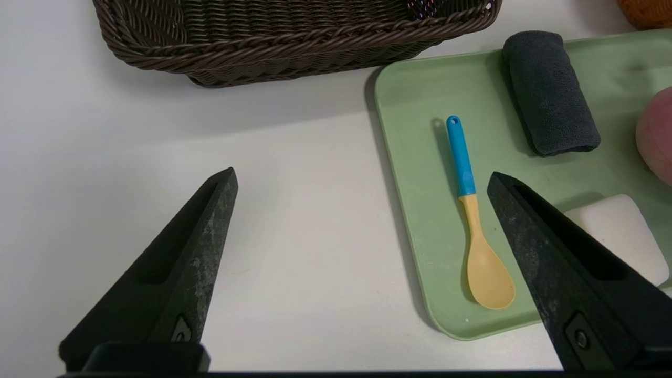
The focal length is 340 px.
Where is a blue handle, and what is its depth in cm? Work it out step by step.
Position in the image: (453, 124)
Opposite edges: (453, 115), (467, 195)
Size in pixels = sqrt((467 - 453)^2 + (195 - 115)^2) = 81 px
Actual size: about 7.8 cm
Depth = focal length * actual size / size in pixels = 340 * 7.8 / 81 = 32.7 cm
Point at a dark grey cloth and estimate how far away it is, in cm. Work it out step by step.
Position in the image: (558, 122)
Opposite edges: (523, 32), (569, 151)
Size in pixels = sqrt((569 - 523)^2 + (151 - 32)^2) = 128 px
Actual size: about 12.5 cm
Depth = focal length * actual size / size in pixels = 340 * 12.5 / 128 = 33.2 cm
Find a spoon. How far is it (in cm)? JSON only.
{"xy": [489, 277], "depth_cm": 30.2}
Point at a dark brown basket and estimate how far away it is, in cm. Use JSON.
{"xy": [234, 42], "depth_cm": 23.4}
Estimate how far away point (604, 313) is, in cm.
7.0
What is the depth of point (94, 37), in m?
0.332
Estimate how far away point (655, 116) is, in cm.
31.2
